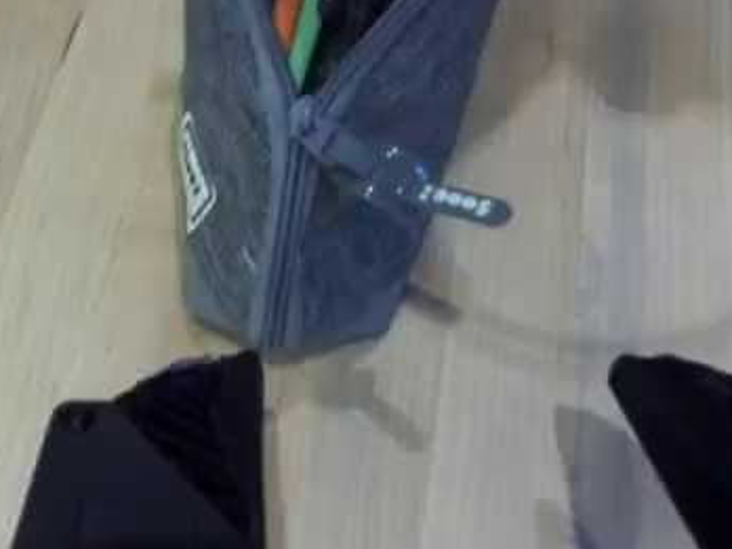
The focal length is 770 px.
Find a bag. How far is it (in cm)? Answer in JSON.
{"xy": [314, 177], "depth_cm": 21.7}
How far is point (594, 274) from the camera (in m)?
0.281
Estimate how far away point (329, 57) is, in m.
0.290
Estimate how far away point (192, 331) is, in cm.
28.8
